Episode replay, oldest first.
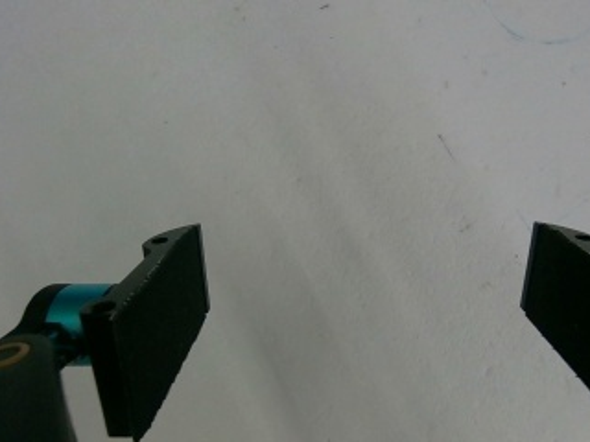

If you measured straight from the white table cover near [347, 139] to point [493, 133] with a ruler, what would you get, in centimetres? roughly 7.2 centimetres
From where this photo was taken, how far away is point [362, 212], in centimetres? roughly 17.8 centimetres
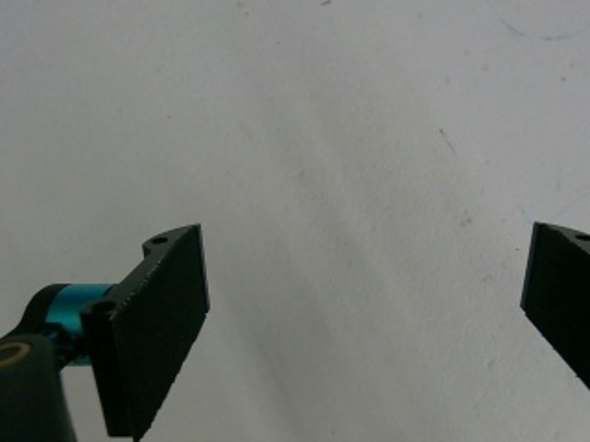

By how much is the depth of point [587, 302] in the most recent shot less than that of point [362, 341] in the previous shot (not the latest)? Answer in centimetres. 9.5 centimetres
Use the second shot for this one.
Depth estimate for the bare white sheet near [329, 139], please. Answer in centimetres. roughly 18.3 centimetres
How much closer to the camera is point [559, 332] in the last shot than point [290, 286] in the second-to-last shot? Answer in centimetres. 8.8 centimetres
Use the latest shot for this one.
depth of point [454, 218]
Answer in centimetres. roughly 18.1 centimetres
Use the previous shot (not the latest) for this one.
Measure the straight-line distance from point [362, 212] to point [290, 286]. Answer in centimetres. roughly 4.5 centimetres
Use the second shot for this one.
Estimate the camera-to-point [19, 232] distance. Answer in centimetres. roughly 16.9 centimetres
